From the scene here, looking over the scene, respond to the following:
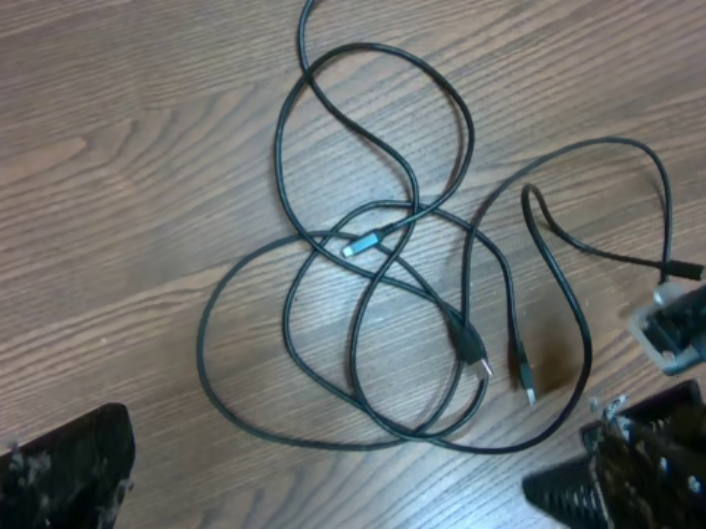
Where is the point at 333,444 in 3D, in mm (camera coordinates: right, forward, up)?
(-14, 349, -131)

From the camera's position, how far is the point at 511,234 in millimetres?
375

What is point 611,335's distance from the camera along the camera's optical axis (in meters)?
0.376

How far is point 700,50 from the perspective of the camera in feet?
1.325

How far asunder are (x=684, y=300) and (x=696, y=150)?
245mm

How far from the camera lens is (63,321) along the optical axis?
341mm

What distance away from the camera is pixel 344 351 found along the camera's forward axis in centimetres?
35.6

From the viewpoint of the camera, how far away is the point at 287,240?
0.358 m

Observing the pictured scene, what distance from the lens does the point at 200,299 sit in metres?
0.350

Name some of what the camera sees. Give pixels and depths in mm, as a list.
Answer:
- blue-tipped connector (364, 241): 354 mm

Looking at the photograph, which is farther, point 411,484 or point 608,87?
point 608,87

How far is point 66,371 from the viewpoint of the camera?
0.338 m

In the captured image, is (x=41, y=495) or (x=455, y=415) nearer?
(x=41, y=495)

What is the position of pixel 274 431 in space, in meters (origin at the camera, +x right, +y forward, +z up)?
(-0.057, 0.347, -0.121)

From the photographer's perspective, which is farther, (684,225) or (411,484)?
(684,225)

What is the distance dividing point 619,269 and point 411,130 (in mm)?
205

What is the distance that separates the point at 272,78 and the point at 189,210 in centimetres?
11.9

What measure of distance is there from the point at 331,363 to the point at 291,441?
0.203ft
